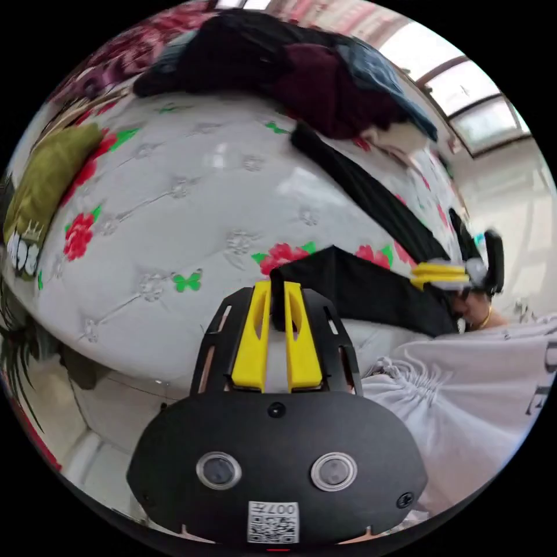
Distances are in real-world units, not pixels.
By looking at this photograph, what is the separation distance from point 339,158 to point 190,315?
1.287 ft

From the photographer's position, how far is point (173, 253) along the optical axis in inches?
6.73

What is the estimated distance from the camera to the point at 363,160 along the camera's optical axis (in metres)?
0.314

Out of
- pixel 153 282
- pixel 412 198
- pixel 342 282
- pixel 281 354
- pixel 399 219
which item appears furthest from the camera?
pixel 412 198

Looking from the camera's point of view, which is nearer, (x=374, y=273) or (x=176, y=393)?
(x=176, y=393)

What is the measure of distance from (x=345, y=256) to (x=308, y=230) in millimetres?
72

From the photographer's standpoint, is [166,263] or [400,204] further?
[400,204]

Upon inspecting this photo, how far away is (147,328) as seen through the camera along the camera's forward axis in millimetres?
149

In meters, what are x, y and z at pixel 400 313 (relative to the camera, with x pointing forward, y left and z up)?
(0.280, -0.247, -0.062)

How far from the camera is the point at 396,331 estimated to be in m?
0.278

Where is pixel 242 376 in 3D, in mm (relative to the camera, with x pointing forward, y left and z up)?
(61, 16, -40)

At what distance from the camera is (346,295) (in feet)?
0.787

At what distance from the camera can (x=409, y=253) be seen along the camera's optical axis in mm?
322

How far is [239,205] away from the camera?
20.4 centimetres

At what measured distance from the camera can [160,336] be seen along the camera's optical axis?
153mm

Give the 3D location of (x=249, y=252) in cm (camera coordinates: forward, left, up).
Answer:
(20.2, 4.0, 3.9)

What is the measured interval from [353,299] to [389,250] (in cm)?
15.6

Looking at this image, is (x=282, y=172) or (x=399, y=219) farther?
(x=399, y=219)

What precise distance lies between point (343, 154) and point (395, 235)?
0.220 metres

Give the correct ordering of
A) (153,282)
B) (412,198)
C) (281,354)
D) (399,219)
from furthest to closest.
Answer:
(412,198) → (399,219) → (281,354) → (153,282)

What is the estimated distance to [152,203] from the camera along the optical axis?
16.4 cm

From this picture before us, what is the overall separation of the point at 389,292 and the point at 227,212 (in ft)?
1.017

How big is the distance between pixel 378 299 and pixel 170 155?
0.427 m
